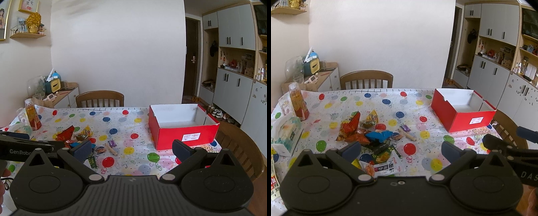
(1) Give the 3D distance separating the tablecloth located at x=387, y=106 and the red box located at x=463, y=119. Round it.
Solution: 36 centimeters
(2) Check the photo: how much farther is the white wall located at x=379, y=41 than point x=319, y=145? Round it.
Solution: 74 centimeters
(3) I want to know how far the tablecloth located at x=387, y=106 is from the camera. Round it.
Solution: 61 centimeters
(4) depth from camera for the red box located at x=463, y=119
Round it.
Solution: 46 centimeters
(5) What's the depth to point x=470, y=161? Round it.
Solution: 8 centimeters
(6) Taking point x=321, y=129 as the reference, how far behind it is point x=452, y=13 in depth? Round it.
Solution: 56 centimeters
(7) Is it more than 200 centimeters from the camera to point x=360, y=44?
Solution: No
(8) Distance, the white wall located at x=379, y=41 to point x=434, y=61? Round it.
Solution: 67 centimeters
